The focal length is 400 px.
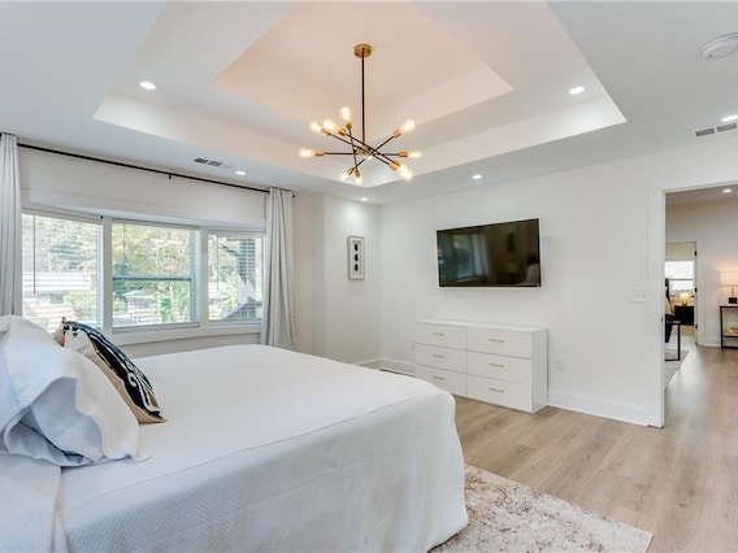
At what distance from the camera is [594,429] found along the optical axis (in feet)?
11.3

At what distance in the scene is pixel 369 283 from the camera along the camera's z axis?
5563mm

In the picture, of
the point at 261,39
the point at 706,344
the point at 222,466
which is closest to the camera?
the point at 222,466

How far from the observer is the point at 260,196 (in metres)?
4.55

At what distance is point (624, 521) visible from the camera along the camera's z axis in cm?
212

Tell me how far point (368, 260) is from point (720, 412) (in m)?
4.04

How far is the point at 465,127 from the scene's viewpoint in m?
3.56

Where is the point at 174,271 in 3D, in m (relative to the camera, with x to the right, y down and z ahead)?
(-2.09, -0.05, 4.24)

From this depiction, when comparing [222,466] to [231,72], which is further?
[231,72]

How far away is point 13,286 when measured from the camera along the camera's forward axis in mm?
2899

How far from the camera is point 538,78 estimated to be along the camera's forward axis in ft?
8.90

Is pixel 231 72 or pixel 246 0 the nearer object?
pixel 246 0

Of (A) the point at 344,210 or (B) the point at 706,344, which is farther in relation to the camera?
(B) the point at 706,344

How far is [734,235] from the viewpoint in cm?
703

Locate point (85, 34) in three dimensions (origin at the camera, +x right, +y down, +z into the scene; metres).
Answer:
(-1.31, -1.12, 1.82)

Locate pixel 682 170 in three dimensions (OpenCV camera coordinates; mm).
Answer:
(2633, -890, 3371)

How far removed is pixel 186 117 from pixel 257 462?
9.41 feet

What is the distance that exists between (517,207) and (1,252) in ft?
15.1

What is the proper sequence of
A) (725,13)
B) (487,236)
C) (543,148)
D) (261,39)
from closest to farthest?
(725,13)
(261,39)
(543,148)
(487,236)

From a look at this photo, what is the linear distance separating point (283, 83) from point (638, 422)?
4.14m

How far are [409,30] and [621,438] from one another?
135 inches

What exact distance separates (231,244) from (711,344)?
847 centimetres

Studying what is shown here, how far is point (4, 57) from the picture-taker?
6.47 feet
